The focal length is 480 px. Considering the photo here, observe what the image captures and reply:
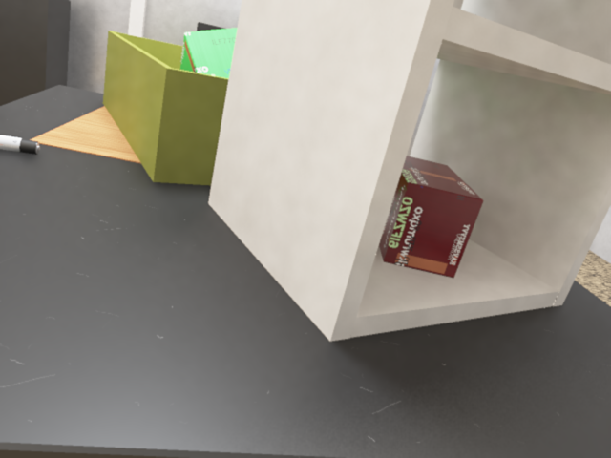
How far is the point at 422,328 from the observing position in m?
0.357

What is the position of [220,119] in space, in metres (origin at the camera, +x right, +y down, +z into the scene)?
(-0.093, -0.119, 0.522)

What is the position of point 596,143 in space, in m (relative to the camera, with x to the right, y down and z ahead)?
(0.255, -0.075, 0.420)

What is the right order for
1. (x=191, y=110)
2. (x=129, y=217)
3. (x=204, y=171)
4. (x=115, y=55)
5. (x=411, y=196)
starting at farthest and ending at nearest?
(x=115, y=55) → (x=204, y=171) → (x=191, y=110) → (x=129, y=217) → (x=411, y=196)

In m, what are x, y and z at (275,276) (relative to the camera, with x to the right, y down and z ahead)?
(-0.024, 0.037, 0.376)

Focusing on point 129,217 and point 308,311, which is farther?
point 129,217

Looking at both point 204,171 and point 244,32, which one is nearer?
point 244,32

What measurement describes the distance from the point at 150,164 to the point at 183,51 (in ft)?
0.505

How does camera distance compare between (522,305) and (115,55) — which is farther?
(115,55)

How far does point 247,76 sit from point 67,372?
282 mm

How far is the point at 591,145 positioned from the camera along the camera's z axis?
1.388 feet

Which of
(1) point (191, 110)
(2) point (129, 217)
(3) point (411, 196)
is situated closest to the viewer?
(3) point (411, 196)

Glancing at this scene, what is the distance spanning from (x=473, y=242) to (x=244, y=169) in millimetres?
267

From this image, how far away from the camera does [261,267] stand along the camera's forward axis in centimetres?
38.9

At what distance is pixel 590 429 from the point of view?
0.950ft

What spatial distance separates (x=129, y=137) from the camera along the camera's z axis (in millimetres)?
628

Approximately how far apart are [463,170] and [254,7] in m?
0.286

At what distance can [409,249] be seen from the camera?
41.0 cm

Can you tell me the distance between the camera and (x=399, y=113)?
262 mm

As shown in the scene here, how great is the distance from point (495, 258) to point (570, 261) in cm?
7.3

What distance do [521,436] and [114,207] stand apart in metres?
0.364

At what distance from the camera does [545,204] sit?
459mm

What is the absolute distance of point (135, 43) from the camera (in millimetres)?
807
